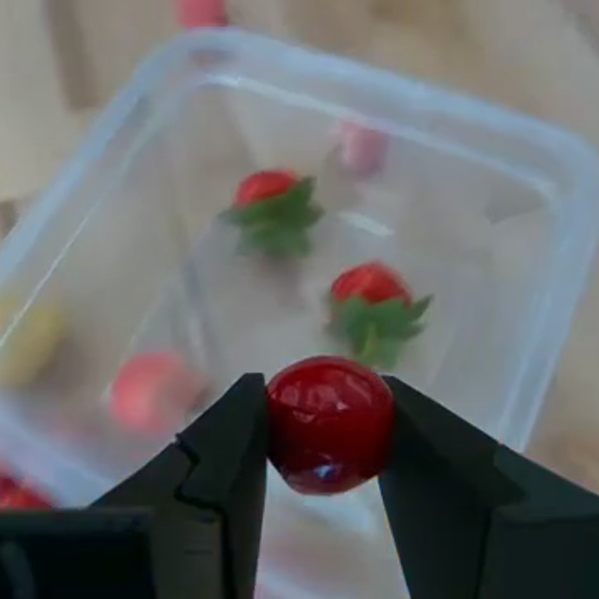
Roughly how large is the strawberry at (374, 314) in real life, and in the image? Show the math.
Real span ≈ 3.9 cm
Edges: (331, 284), (409, 339)
Apparent span = √((409 − 331)² + (339 − 284)²) = 95 px
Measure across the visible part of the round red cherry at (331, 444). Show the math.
Real span ≈ 2.3 cm
Edges: (331, 356), (331, 493)
Apparent span = 493 − 356 = 137 px
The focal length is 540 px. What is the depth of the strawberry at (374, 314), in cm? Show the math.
Depth = focal length × real span ÷ apparent span = 540 × 3.9 ÷ 95 = 22.2 cm
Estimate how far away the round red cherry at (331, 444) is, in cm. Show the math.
Depth = focal length × real span ÷ apparent span = 540 × 2.3 ÷ 137 = 9.1 cm
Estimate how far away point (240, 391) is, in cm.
9.6
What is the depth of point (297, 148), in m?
0.266
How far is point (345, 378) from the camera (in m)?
0.091
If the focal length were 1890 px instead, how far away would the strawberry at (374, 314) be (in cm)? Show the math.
Depth = focal length × real span ÷ apparent span = 1890 × 3.9 ÷ 95 = 77.6 cm
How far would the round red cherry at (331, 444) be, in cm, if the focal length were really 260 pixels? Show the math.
Depth = focal length × real span ÷ apparent span = 260 × 2.3 ÷ 137 = 4.4 cm
